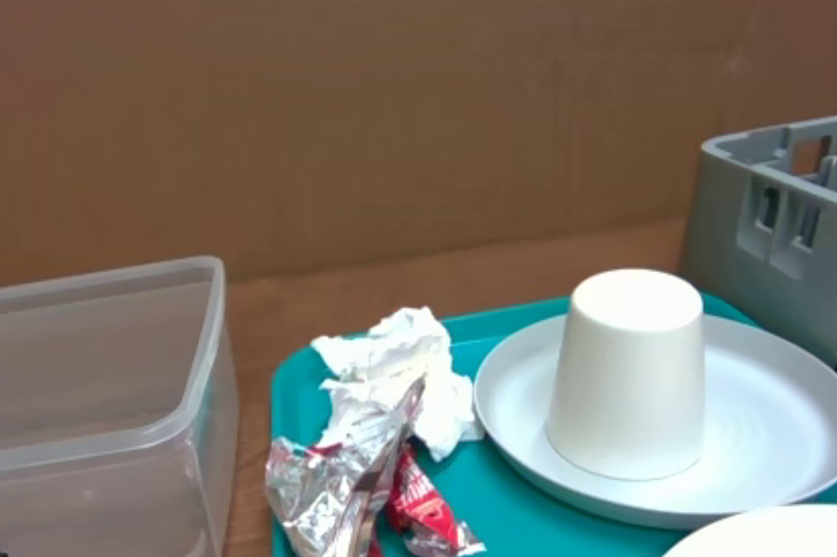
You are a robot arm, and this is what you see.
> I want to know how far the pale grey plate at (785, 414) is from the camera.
Maybe 34.7 cm.
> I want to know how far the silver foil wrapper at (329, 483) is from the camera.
Maybe 29.2 cm.
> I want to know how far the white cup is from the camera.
Maybe 30.5 cm.
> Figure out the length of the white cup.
10.2 cm.
